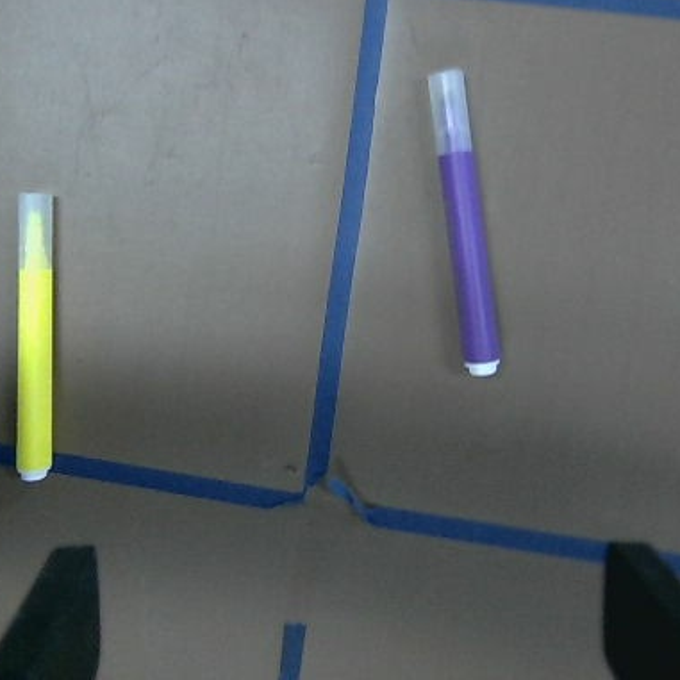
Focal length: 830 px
Compute the distance along the gripper's forward axis from the finger tips to the purple pen @ 466,225.
=> 206 mm
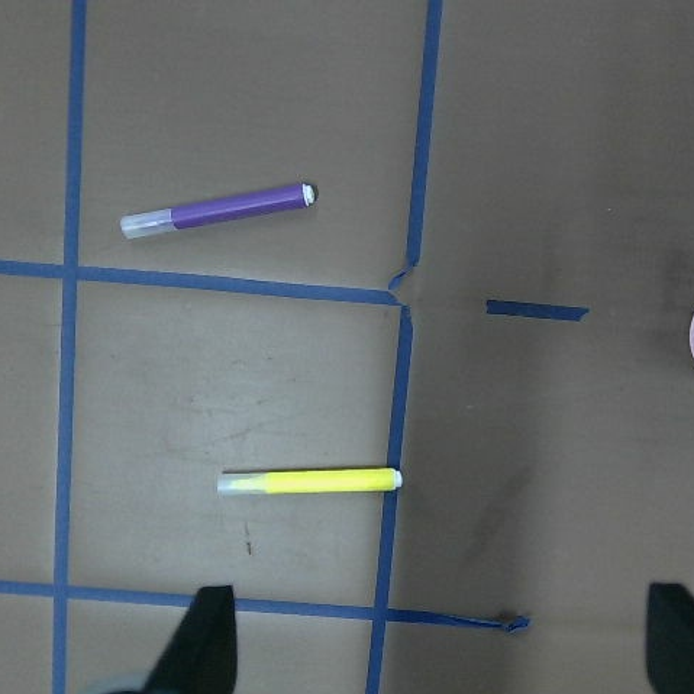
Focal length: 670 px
Compute the distance along the gripper's forward axis from the finger tips to the purple pen @ 218,213.
=> 315 mm
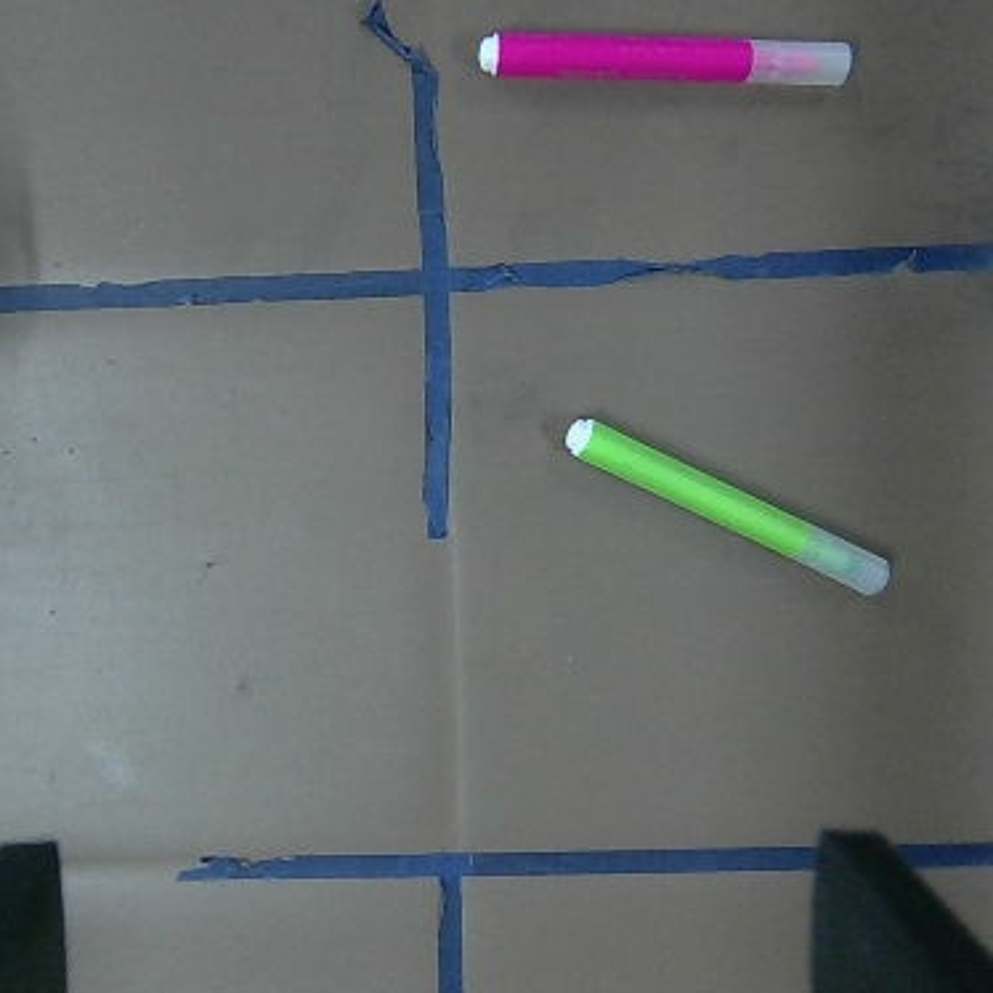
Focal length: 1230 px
Compute the distance along the gripper's forward axis from the finger tips to the pink pen @ 667,57.
=> 304 mm
